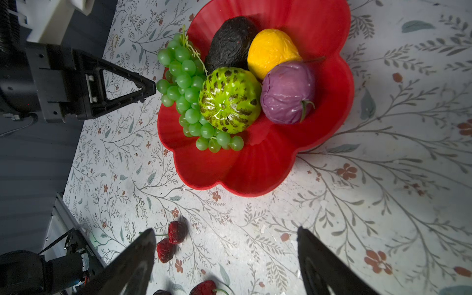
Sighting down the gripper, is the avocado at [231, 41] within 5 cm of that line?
No.
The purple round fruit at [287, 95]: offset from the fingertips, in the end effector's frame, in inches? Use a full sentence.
The TCP reaches the purple round fruit at [287, 95] after a tool-frame translation of 2.2 in right, 2.3 in up and 3.5 in forward.
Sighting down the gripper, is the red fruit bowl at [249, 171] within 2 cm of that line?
No.
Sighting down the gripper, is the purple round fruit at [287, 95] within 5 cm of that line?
No.
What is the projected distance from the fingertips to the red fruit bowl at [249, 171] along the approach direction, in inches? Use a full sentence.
Depth-wise, along the approach, the red fruit bowl at [249, 171] lies in front of the fingers by 3.8 in.
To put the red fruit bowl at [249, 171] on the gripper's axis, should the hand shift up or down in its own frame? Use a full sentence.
In the gripper's own frame, the vertical direction toward the red fruit bowl at [249, 171] is down.
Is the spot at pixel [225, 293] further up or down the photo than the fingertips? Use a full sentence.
The spot at pixel [225, 293] is further down in the photo.
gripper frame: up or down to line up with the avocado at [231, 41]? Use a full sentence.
To aim directly at the avocado at [231, 41], the end effector must shift, in its own frame, up.
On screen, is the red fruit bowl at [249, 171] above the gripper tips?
Yes.
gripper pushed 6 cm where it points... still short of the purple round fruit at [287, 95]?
Yes.
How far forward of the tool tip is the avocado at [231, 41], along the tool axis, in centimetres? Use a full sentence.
Projected onto the approach axis, the distance from the fingertips to the avocado at [231, 41] comes to 16.7 cm.
